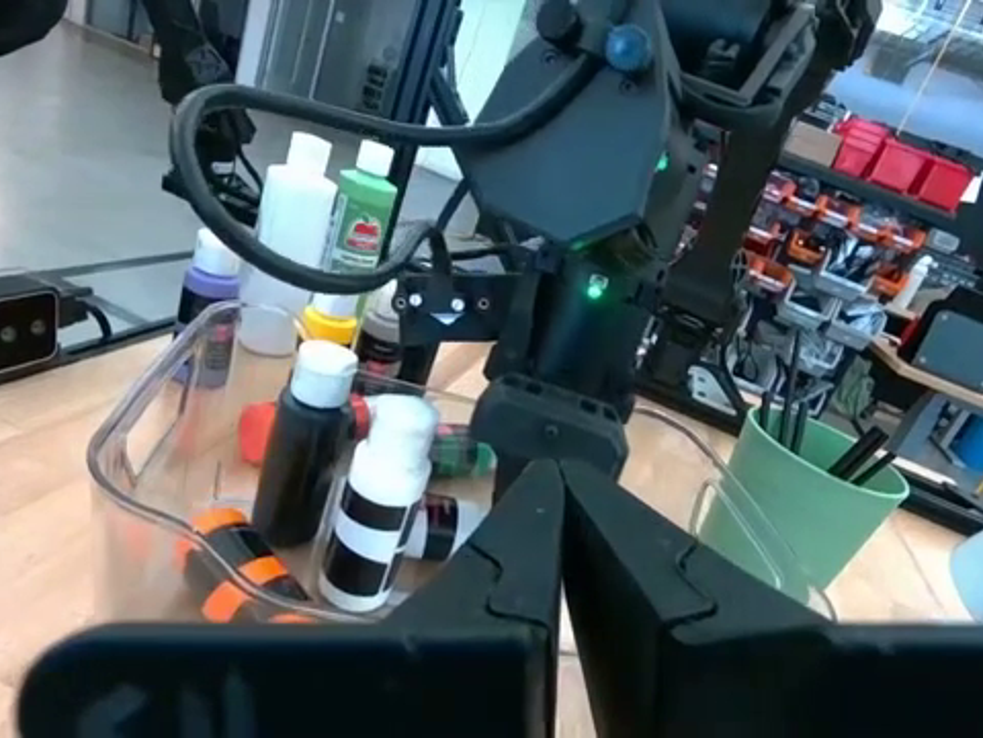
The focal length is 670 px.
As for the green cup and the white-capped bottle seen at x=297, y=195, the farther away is the white-capped bottle.
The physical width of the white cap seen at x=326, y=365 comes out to 1.0 inches.
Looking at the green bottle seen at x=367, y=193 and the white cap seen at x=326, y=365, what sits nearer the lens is the white cap.
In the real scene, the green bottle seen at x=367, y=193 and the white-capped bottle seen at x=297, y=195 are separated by 3.6 inches, point to point.
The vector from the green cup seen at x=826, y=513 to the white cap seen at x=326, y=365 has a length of 9.8 inches.
